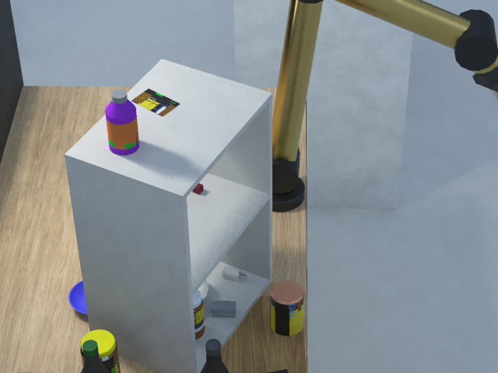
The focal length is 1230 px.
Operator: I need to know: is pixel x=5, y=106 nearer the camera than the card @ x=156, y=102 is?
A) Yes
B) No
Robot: B) No
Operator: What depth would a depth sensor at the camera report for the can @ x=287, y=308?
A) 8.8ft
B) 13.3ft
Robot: A) 8.8ft
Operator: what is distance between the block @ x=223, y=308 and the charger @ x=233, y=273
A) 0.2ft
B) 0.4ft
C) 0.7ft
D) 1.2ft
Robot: B) 0.4ft
